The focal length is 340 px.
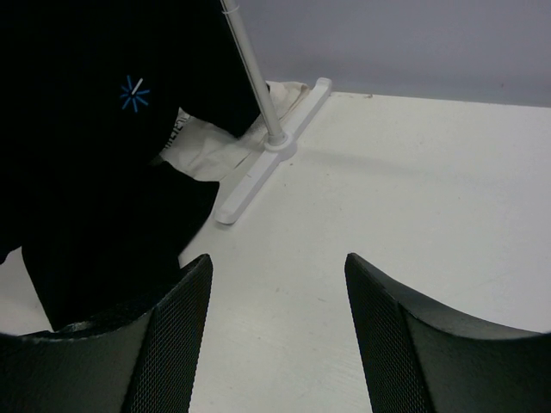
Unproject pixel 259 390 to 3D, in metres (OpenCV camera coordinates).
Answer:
(-0.027, 0.213, 0.402)

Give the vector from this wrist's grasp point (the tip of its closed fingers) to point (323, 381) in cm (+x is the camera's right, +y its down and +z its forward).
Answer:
(4.9, 18.0, 24.3)

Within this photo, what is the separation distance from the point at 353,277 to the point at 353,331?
31.0 cm

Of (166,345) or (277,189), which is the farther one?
(277,189)

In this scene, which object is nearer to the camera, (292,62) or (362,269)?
(362,269)

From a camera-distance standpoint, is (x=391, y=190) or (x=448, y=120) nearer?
(x=391, y=190)

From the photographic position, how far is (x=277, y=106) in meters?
0.701

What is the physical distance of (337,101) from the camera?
2.214 feet

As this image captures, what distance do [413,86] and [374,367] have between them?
2.151 ft

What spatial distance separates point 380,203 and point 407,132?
6.31 inches

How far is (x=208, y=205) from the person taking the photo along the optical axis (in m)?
0.584

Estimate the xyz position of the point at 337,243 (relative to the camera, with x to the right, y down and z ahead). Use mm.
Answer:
(79, 45, 494)

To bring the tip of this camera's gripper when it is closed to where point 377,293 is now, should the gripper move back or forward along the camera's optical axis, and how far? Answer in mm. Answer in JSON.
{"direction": "back", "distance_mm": 46}

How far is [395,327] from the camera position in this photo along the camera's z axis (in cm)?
8.8

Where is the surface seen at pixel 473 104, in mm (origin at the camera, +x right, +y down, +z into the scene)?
(338, -189, 591)

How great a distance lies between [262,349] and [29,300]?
1.356ft

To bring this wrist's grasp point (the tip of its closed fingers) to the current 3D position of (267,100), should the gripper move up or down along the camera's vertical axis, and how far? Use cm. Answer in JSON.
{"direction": "up", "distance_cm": 19.5}

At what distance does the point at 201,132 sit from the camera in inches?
26.98

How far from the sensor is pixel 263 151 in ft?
2.084

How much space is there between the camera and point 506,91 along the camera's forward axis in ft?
1.946

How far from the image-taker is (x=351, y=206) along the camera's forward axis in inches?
20.61

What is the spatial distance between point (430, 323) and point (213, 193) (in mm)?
549

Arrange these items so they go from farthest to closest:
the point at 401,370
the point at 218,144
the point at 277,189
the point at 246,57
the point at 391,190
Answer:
the point at 218,144, the point at 277,189, the point at 391,190, the point at 246,57, the point at 401,370

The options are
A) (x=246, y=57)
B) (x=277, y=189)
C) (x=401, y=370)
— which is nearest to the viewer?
(x=401, y=370)

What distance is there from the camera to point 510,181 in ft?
1.604

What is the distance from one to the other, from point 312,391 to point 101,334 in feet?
1.244

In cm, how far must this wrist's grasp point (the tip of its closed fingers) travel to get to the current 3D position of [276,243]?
36.7
